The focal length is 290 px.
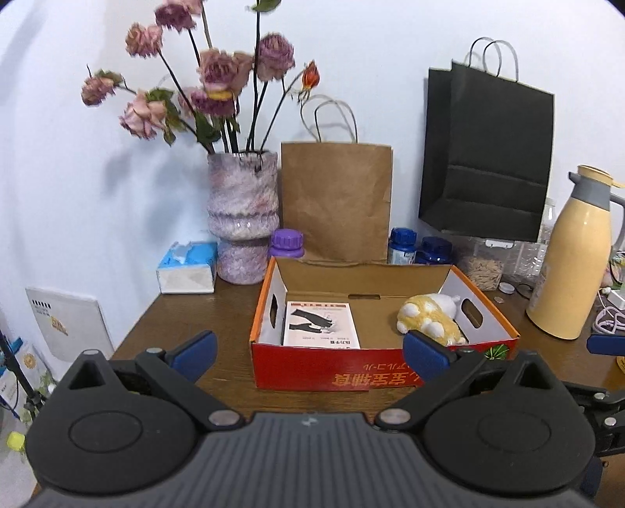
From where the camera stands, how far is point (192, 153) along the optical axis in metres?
0.549

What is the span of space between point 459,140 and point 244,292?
471mm

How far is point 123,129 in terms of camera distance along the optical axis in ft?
1.696

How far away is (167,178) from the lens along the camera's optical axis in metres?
0.567

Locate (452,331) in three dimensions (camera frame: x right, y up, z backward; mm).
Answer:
(189, -95, -348)

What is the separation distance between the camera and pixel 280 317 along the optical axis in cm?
42.1

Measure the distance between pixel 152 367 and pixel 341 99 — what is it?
56.4cm

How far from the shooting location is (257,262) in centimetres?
52.7

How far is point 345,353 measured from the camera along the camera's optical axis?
280 millimetres

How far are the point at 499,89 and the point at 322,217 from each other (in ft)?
1.432

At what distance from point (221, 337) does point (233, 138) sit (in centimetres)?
30.7

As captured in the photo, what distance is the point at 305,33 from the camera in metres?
0.448

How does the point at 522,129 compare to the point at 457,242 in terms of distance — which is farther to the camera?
the point at 457,242

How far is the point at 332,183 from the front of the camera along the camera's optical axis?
0.503 m

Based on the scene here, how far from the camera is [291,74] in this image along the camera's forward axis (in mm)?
486

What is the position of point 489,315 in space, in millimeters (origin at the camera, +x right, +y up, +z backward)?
(259, -80, -361)

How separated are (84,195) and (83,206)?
0.098ft

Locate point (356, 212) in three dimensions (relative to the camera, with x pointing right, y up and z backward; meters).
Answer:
(0.082, 0.087, -0.515)

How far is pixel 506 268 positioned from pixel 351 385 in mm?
586

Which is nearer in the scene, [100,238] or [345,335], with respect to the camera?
[345,335]

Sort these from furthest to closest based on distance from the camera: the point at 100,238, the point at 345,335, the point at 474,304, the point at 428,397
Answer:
the point at 100,238
the point at 474,304
the point at 345,335
the point at 428,397

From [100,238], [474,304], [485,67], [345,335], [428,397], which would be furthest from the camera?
[100,238]

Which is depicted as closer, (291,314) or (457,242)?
(291,314)
